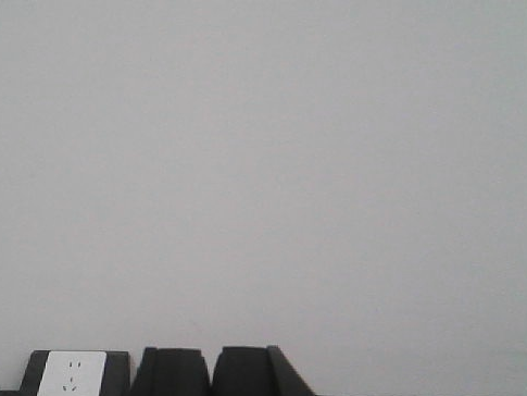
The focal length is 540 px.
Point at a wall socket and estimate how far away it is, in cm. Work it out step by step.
Location: (72, 378)
Endpoints: (43, 377), (101, 378)
Size in the image = √((101 - 43)² + (378 - 377)²) = 58 px
Real size ≈ 8.2 cm
Depth = focal length · real size / size in the image = 540 · 8.2 / 58 = 76.3 cm
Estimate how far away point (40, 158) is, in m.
0.753
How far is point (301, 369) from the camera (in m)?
0.818
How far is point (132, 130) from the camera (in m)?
0.745
